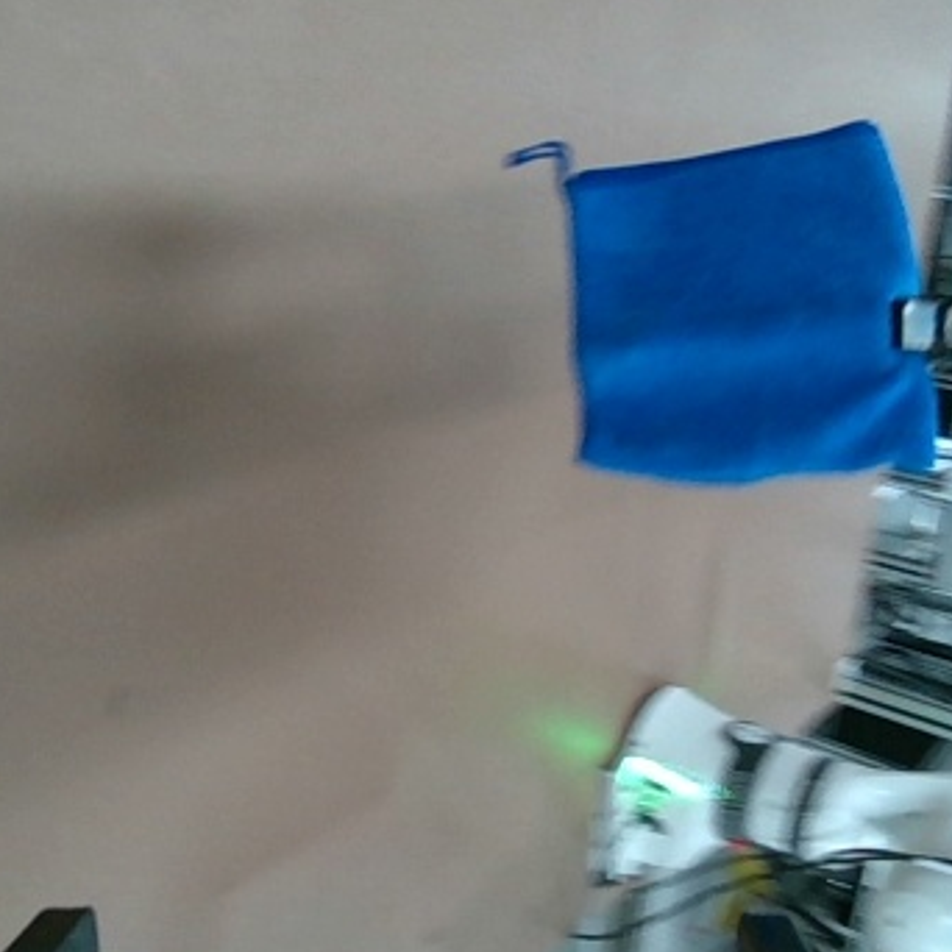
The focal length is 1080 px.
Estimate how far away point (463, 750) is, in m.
0.93
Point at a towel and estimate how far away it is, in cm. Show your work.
Location: (744, 274)
Endpoints: (576, 318), (917, 292)
Size in pixels = √((917 − 576)² + (318 − 292)²) = 342 px
Actual size ≈ 14.5 cm
Depth = focal length × actual size ÷ size in pixels = 1080 × 14.5 ÷ 342 = 45.8 cm
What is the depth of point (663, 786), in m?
1.17
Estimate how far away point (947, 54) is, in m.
1.44
